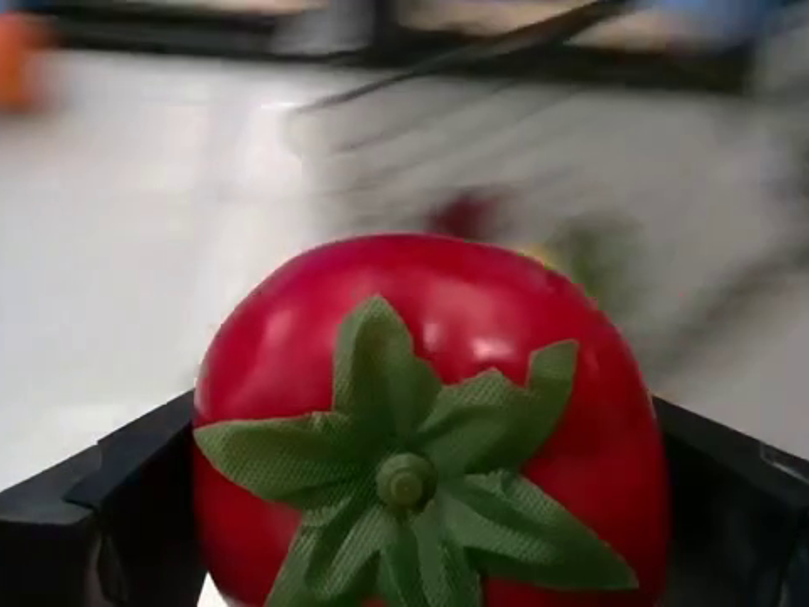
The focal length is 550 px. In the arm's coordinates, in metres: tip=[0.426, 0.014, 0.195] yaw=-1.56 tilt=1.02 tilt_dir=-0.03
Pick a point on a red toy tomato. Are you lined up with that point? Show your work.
Red toy tomato: at (425, 405)
Spot straight below the gripper: (411, 403)
Error right in the picture ≈ -0.004 m
Error up in the picture ≈ -0.022 m
Picture right, in the arm's axes = (cos(yaw), sin(yaw)) = (cos(-1.56), sin(-1.56)) = (0.011, -1.000)
Picture up, in the arm's axes = (-sin(yaw), cos(yaw)) = (1.000, 0.011)
Move = error right × picture right + error up × picture up = -0.004 × (0.011, -1.000) + (-0.022) × (1.000, 0.011) = (-0.022, 0.004) m
New position = tip + move = (0.426, 0.014) + (-0.022, 0.004) = (0.404, 0.018) m
Distance to move = √((-0.022)² + 0.004²) = 0.022 m
Lined up (within 0.02 m)? 0.022 ≥ 0.02, so no
